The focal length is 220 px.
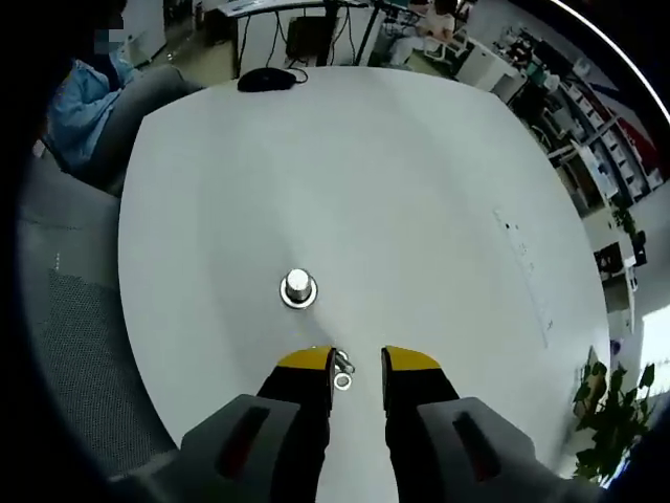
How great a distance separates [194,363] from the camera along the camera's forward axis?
159 mm

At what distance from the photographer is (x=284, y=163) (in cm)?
26.0

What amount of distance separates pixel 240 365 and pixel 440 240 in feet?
0.91

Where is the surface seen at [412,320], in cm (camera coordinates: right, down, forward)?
(6.6, 7.9, 23.0)

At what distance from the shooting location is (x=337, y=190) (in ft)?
0.86

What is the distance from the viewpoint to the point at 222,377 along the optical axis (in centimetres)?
16.3

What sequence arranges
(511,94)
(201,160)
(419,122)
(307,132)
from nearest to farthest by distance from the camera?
1. (201,160)
2. (307,132)
3. (419,122)
4. (511,94)

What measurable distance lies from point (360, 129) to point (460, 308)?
29.9 cm

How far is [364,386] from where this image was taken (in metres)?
0.19

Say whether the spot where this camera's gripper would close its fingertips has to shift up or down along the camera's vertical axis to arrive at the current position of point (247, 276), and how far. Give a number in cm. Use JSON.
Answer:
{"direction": "up", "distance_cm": 2.8}

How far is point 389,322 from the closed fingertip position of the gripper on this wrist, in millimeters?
102

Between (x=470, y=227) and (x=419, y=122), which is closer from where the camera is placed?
(x=470, y=227)

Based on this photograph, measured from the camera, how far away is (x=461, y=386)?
21.3cm

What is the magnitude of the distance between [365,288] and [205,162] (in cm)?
26.7

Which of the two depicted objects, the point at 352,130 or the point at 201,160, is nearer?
the point at 201,160

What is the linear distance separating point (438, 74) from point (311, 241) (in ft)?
10.63

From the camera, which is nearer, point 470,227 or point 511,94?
point 470,227

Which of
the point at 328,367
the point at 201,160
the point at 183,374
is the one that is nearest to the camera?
the point at 328,367

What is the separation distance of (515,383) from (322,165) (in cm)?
44.0

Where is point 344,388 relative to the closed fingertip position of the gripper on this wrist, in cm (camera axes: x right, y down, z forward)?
(-2.0, 8.4, 6.2)

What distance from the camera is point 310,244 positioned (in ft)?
0.76

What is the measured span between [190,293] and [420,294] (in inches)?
10.08

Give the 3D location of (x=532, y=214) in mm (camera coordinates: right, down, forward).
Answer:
(399, -78, 369)

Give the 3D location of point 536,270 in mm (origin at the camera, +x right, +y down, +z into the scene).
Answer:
(350, 42, 313)

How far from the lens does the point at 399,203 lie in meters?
0.28

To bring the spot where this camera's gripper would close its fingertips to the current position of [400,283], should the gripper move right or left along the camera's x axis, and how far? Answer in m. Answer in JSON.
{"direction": "right", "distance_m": 0.041}

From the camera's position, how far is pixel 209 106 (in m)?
0.27
